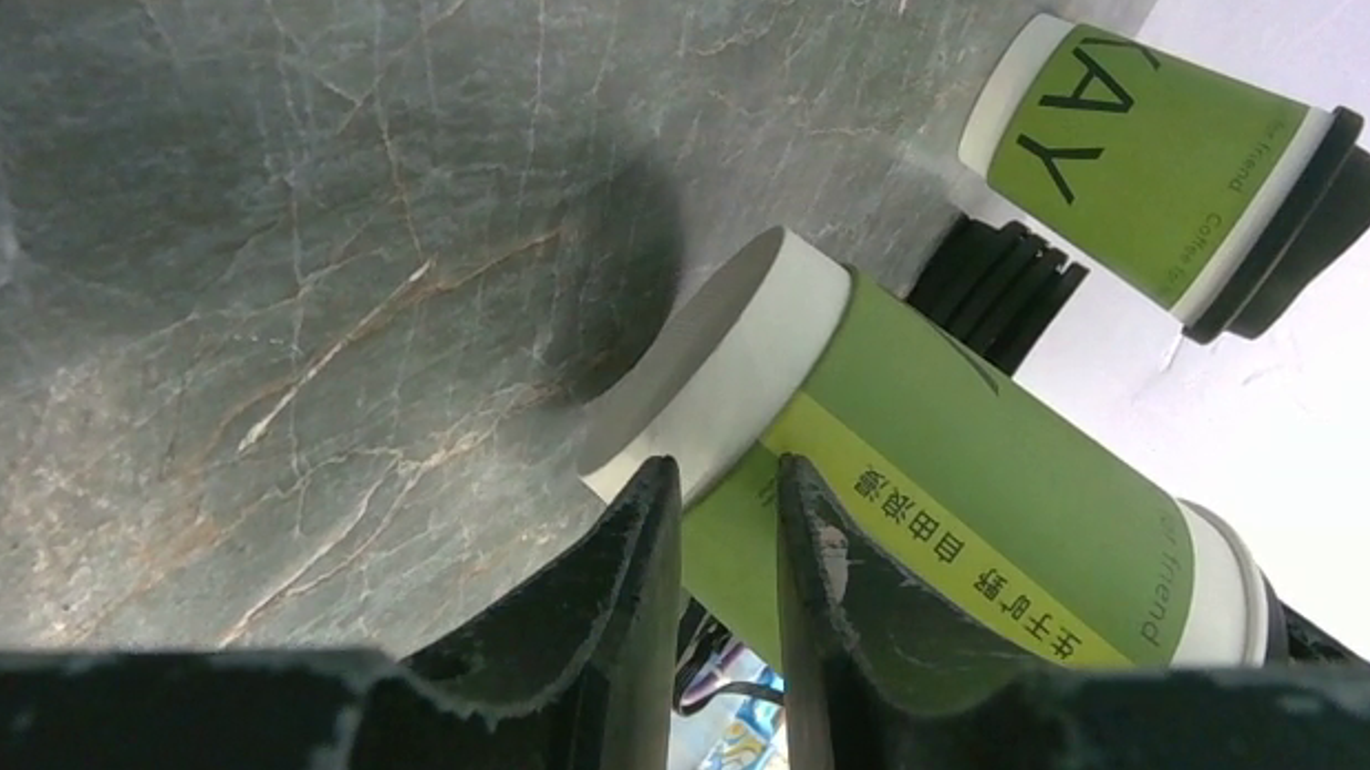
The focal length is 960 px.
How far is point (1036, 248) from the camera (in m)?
0.433
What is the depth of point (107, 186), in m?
0.082
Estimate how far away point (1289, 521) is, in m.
0.673
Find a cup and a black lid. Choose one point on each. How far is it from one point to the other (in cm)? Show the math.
Cup: pixel (1200, 178), depth ≈ 30.3 cm
Black lid: pixel (1337, 198), depth ≈ 29.3 cm
Difference in the image plane ≈ 3.8 cm
Depth difference = 30.3 − 29.3 = 1.0 cm
Straight-line distance = √(difference in the image plane² + depth difference²) = √(3.8² + 1.0²) = 3.9 cm
